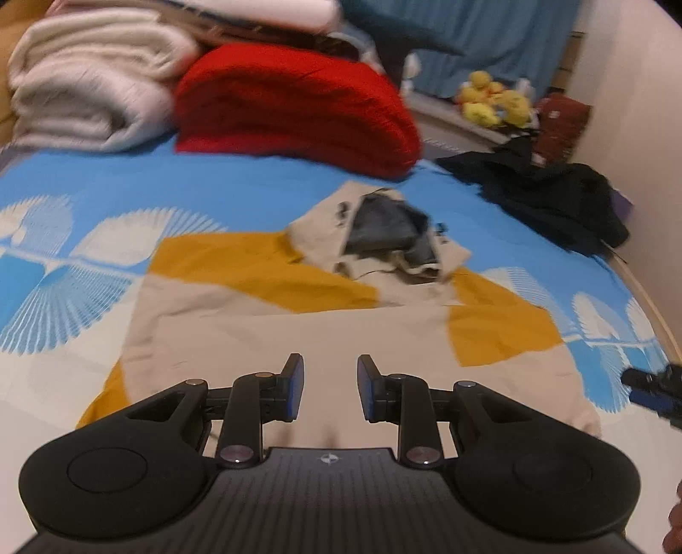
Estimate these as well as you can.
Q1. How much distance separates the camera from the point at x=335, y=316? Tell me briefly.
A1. The point at x=335, y=316 sits about 0.348 m away.

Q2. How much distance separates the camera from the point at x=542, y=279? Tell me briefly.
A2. The point at x=542, y=279 sits about 0.580 m away.

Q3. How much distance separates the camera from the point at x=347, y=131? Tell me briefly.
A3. The point at x=347, y=131 sits about 0.628 m away.

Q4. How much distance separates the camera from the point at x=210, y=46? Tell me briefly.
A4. The point at x=210, y=46 sits about 0.549 m away.

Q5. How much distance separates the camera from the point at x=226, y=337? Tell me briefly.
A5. The point at x=226, y=337 sits about 0.292 m away.

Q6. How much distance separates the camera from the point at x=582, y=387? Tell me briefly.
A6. The point at x=582, y=387 sits about 0.330 m away.

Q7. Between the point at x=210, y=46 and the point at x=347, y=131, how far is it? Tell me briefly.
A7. It's about 0.404 m.

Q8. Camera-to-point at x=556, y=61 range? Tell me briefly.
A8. It's about 1.249 m away.

